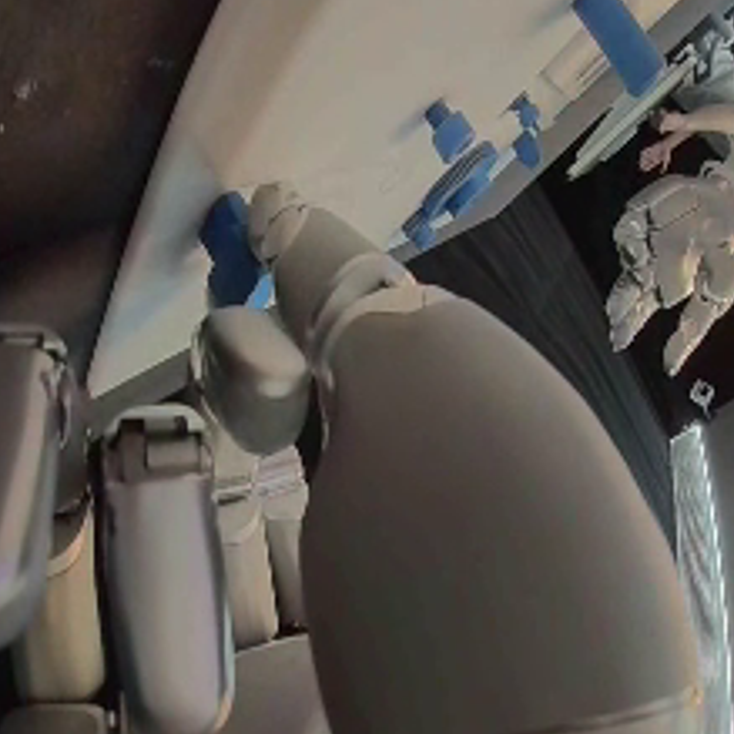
Operator: Find the real distance, not the image one, between the surface at (x=182, y=82) and the surface at (x=497, y=95). Answer in centimetres.
Robot: roughly 15.3 cm
Operator: What distance separates the surface at (x=497, y=95) from the camera in centimetres?
Robot: It's 19.0 cm away.
Operator: Depth check: which is nearer the camera, the surface at (x=293, y=45) or the surface at (x=494, y=122)?
Robot: It looks like the surface at (x=293, y=45) is nearer.
Operator: Along the viewing direction, how far away is the surface at (x=1, y=122) in centimetres?
Robot: 5.7 cm.
